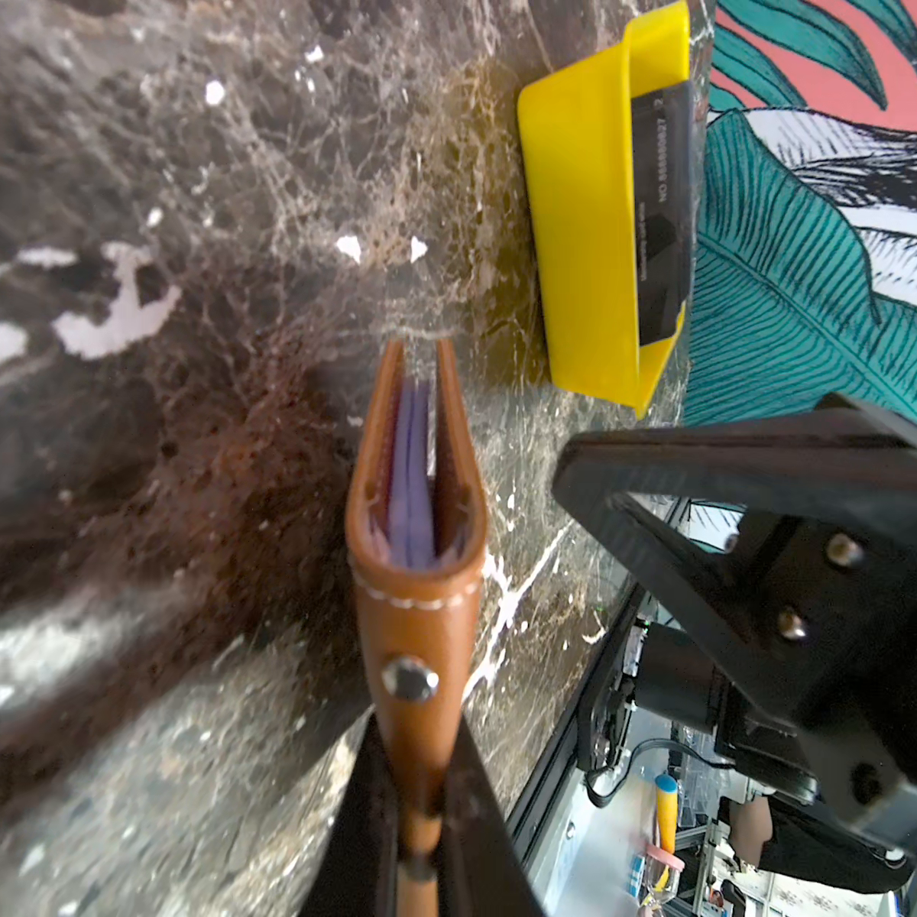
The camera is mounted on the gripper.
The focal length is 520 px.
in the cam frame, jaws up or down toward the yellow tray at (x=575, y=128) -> up
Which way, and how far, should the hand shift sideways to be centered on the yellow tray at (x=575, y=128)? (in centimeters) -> right 5.6
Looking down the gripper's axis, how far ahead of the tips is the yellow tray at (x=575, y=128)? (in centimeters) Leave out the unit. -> 13.4
